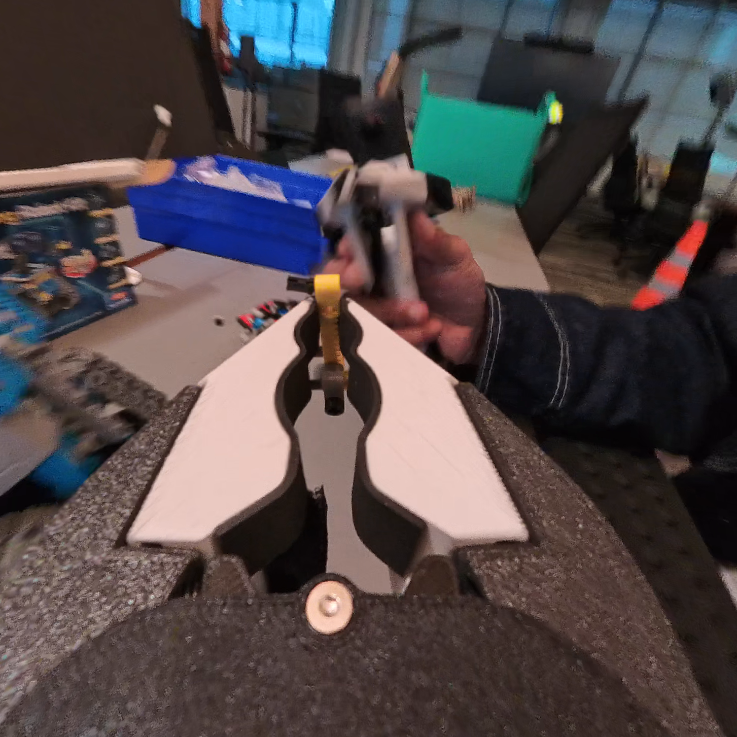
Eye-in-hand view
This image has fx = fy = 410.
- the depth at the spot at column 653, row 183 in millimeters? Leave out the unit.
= 4224
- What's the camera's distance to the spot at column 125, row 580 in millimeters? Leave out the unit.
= 57
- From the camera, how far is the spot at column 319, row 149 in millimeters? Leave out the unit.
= 3343
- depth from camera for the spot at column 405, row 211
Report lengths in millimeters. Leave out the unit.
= 229
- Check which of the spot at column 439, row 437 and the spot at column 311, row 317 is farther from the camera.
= spot at column 311, row 317
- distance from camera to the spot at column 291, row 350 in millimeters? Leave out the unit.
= 104
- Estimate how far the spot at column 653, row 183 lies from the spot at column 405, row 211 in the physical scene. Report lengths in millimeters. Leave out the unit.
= 5197
